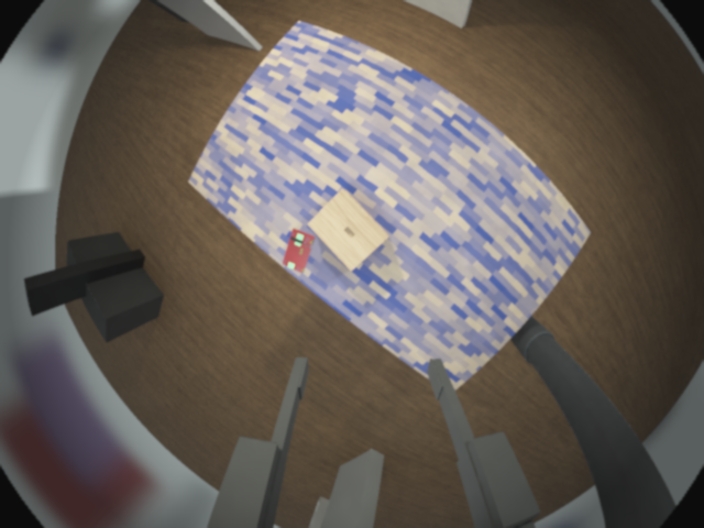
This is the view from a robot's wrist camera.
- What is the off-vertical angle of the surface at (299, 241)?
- 90 deg
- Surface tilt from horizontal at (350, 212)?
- 0 deg
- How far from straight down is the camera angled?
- 16 deg
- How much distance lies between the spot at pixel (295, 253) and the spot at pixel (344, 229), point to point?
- 13.6 cm
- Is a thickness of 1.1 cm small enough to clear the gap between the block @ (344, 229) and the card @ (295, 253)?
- yes
